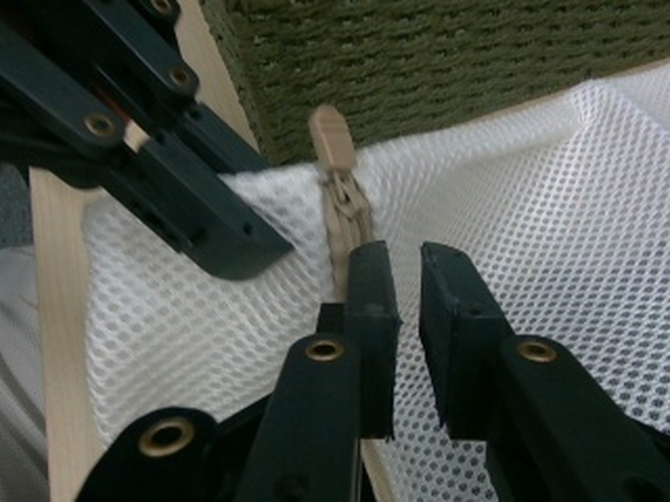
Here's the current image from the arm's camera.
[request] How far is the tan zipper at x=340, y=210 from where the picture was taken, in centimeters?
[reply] Around 11.6 cm.
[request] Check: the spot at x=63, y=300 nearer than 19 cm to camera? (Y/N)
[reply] N.
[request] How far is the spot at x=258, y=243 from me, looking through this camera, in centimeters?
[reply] Around 11.2 cm.
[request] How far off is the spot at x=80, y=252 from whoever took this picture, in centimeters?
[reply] Around 26.6 cm.
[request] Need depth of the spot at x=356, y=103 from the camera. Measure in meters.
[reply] Around 0.255 m.
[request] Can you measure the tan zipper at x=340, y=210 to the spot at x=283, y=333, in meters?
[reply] Around 0.042 m.
